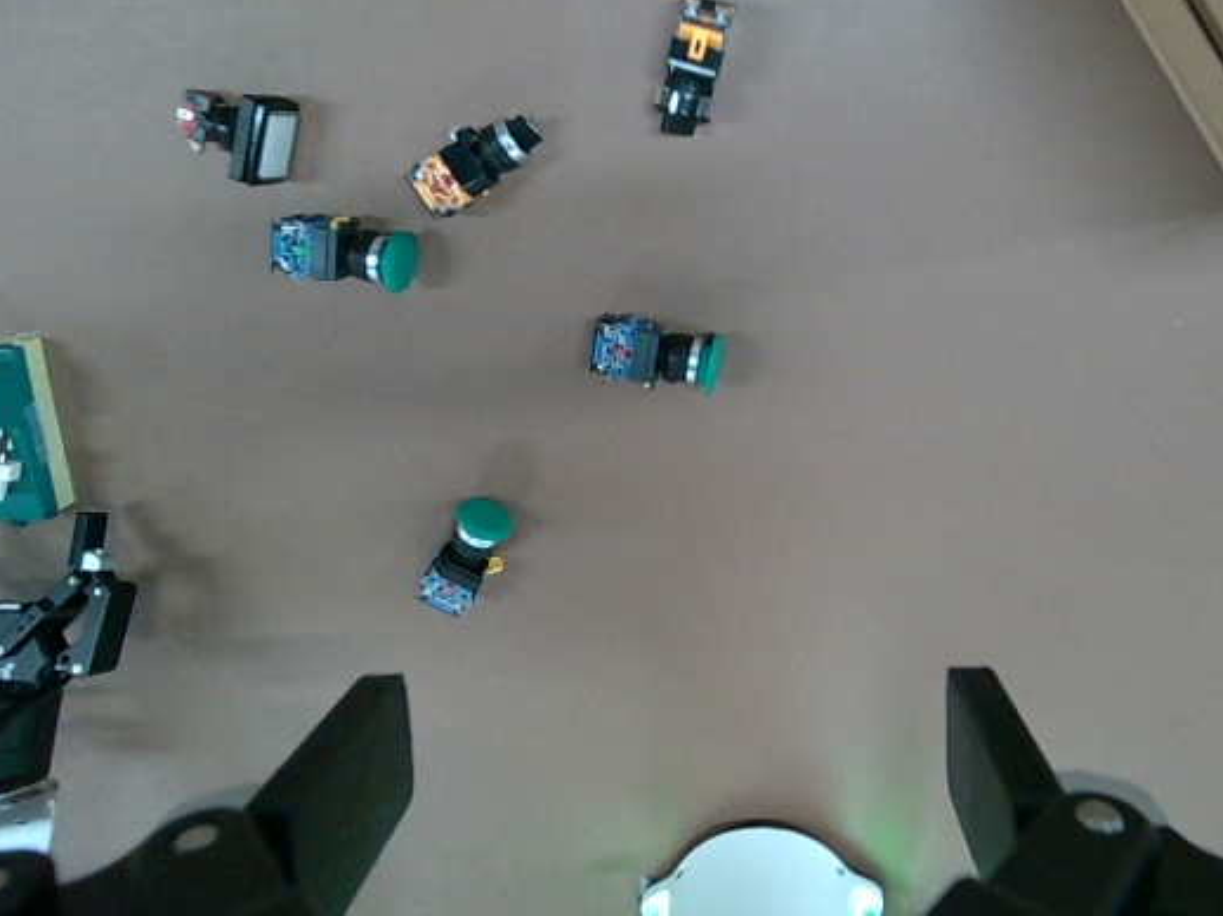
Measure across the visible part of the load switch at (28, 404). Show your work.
Actual size ≈ 12.4 cm
Edge pixels: (28, 336), (28, 522)
Size in the image = 522 - 336 = 186 px
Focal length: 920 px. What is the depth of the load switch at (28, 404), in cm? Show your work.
Distance = focal length * actual size / size in the image = 920 * 12.4 / 186 = 61.3 cm
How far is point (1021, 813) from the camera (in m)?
0.11
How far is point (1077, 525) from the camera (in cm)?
61.9
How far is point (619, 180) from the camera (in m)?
0.55
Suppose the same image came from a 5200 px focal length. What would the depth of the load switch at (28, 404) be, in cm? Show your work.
Distance = focal length * actual size / size in the image = 5200 * 12.4 / 186 = 346.7 cm
